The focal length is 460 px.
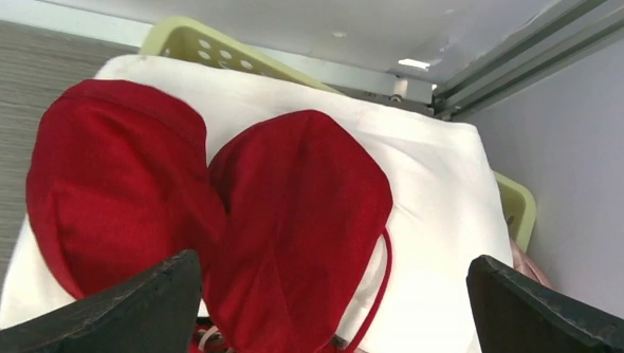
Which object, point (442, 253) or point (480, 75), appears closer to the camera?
point (442, 253)

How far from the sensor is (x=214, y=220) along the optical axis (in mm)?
208

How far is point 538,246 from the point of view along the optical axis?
324 mm

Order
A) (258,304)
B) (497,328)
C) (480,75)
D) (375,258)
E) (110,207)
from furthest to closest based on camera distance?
(480,75) > (375,258) > (258,304) > (110,207) > (497,328)

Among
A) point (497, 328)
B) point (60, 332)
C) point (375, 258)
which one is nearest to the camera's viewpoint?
point (60, 332)

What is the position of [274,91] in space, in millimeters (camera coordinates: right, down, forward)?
(-22, -52, 289)

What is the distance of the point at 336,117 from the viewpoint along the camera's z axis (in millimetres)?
289

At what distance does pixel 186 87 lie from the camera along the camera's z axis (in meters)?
0.281

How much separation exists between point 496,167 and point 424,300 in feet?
0.574

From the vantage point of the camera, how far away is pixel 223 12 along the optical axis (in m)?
0.358

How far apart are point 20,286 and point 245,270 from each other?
0.126 metres

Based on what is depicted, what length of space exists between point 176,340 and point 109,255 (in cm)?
8.8

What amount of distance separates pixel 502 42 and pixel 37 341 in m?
0.359

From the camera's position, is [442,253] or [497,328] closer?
[497,328]

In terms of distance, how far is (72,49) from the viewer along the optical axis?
362mm

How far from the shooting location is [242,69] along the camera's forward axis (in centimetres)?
31.9

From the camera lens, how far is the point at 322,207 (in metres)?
0.253

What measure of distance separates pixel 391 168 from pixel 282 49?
18.6cm

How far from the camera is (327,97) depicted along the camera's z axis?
11.57 inches

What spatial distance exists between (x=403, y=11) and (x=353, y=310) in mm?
209

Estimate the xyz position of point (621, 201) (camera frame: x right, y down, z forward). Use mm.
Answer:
(184, 14, 258)

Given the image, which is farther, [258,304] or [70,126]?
[258,304]

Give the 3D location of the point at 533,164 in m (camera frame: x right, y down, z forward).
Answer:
(0.170, -0.009, 0.341)
